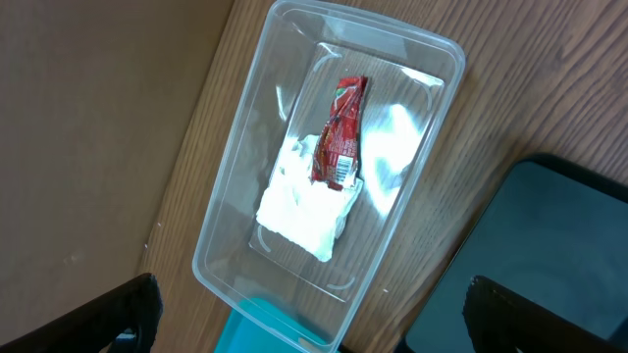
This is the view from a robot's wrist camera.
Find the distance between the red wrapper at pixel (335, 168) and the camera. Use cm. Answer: 35.5 cm
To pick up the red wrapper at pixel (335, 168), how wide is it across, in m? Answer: 0.041 m
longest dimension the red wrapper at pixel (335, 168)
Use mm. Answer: 129 mm
